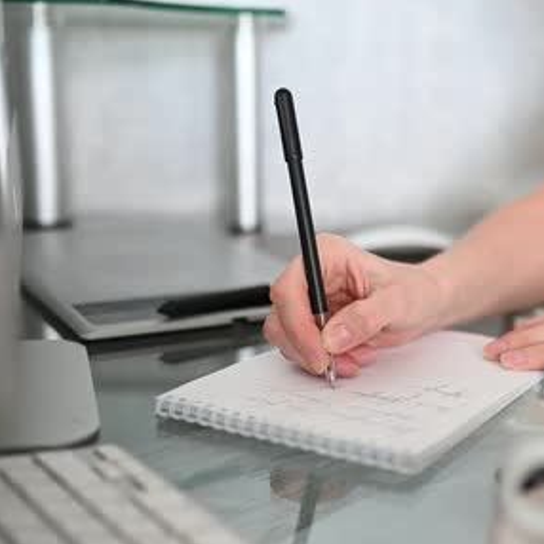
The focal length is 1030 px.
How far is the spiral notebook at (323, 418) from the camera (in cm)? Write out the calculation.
Endpoints: (155, 413), (536, 372)
True size ≈ 24.9 cm
Size in the image = √((536 - 155)² + (413 - 372)²) = 383 px
Distance = focal length × true size / size in the image = 1030 × 24.9 / 383 = 67.0 cm
